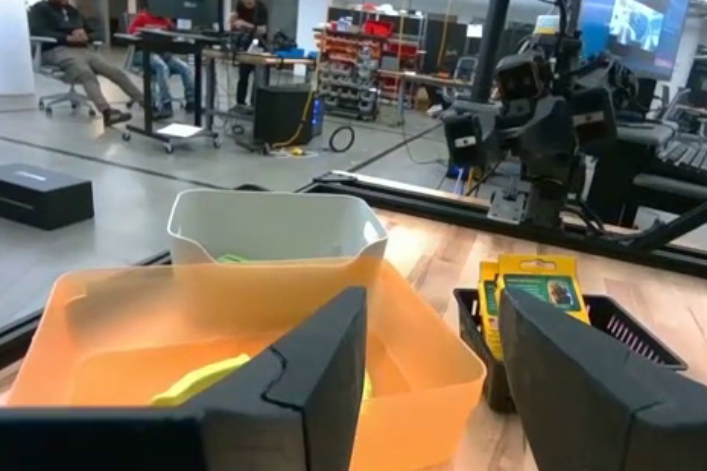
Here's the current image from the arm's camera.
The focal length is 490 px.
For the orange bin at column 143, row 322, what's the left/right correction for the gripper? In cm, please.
Maybe 20.1 cm left.
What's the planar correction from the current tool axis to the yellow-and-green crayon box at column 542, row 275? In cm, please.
Go 11.7 cm right and 12.9 cm down.
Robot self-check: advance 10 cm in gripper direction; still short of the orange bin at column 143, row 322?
yes
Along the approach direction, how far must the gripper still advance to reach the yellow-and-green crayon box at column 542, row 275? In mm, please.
276 mm or so.
